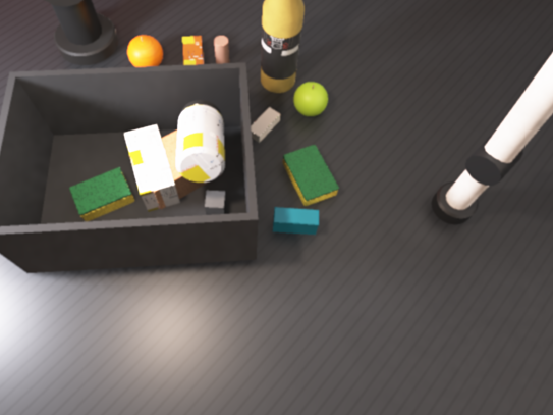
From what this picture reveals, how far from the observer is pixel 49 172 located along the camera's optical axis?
863mm

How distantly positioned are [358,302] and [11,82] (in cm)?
69.3

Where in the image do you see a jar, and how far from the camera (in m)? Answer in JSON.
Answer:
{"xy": [201, 142], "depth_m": 0.709}

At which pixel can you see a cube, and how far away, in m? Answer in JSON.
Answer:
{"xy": [215, 202], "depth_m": 0.817}

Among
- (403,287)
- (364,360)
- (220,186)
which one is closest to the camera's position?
(364,360)

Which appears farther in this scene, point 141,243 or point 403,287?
point 403,287

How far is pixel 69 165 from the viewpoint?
87.3 centimetres

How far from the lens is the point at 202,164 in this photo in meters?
0.722

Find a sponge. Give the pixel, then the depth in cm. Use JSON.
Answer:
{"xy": [101, 195], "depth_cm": 81.0}

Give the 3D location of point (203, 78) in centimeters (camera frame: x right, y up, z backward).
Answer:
(-12.9, 22.7, -79.9)

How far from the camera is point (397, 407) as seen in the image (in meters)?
0.717

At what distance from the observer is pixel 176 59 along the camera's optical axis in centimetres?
101.0

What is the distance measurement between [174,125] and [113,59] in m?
0.243

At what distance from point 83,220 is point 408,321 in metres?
0.604

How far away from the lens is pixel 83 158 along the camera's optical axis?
2.892 ft

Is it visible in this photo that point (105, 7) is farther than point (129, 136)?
Yes

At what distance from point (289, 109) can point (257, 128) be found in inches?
3.88

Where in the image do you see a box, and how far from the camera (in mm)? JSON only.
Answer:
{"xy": [265, 124], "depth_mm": 916}

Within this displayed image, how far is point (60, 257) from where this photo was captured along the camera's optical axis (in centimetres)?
72.4

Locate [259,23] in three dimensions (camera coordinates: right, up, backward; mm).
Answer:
(-41, 429, -1071)

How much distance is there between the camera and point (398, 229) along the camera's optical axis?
853 mm
